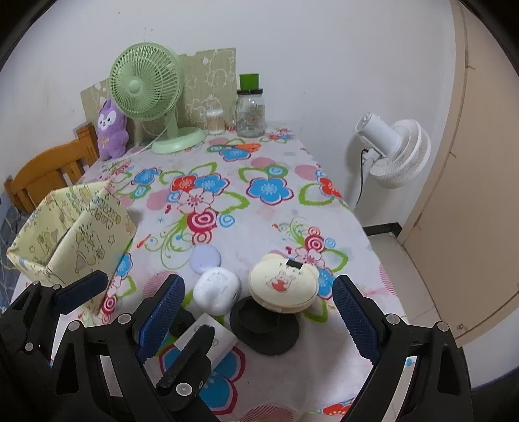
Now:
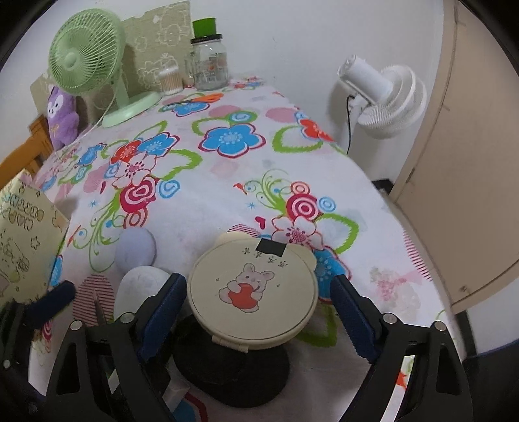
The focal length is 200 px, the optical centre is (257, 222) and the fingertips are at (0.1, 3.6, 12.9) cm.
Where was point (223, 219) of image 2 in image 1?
[265, 245]
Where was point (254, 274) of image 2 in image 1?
[285, 276]
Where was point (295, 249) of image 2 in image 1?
[308, 266]
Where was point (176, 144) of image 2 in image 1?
[228, 187]
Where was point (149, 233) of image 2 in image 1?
[216, 249]
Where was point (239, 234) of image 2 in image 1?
[276, 255]
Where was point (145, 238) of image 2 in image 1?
[214, 252]
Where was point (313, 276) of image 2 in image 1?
[317, 282]
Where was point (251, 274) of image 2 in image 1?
[283, 276]
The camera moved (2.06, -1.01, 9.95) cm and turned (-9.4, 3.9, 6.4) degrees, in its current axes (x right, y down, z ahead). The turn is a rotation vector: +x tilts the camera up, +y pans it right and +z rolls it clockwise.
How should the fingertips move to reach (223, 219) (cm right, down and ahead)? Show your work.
Same point in image 1: (265, 245)
Lens distortion: small
Without the rotation = (265, 245) rotated by (9.4, -3.9, -6.4) degrees = (252, 212)
Parallax in x = 252 - 223 = 29 px
Pixels from centre = 252 - 257 = -5 px
Depth = (focal length · move right - pixels from centre · move ahead) / parallax = (200 · 2.06 - (-5) · 9.95) / 29 = (412 - (-49.75)) / 29 = 461.75 / 29 = 15.9 cm
Right of the camera = (x - centre x) · depth / focal length = (223 - 257) · 15.9 / 200 = -2.7 cm
Down from the camera = (y - centre y) · depth / focal length = (219 - 222) · 15.9 / 200 = -0.2 cm
Offset = (right, down, depth) - fingertips = (-2.7, -0.2, 15.9) - (0.1, 3.6, 12.9) = (-2.8, -3.8, 3.0) cm
Between the fingers? no
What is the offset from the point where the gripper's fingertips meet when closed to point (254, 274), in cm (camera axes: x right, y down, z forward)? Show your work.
Same point in image 1: (285, 276)
Lens distortion: small
Without the rotation = (285, 276) rotated by (9.4, -3.9, -6.4) degrees = (274, 239)
Parallax in y = 239 - 274 = -35 px
Pixels from centre = 239 - 222 = 17 px
Depth = (focal length · move down - pixels from centre · move ahead) / parallax = (200 · (-1.01) - 17 · 9.95) / (-35) = (-202 - 169.15) / (-35) = -371.15 / (-35) = 10.6 cm
Right of the camera = (x - centre x) · depth / focal length = (254 - 257) · 10.6 / 200 = -0.2 cm
Down from the camera = (y - centre y) · depth / focal length = (274 - 222) · 10.6 / 200 = 2.8 cm
Offset = (right, down, depth) - fingertips = (-0.2, 2.8, 10.6) - (0.1, 3.6, 12.9) = (-0.3, -0.8, -2.3) cm
Between the fingers? maybe
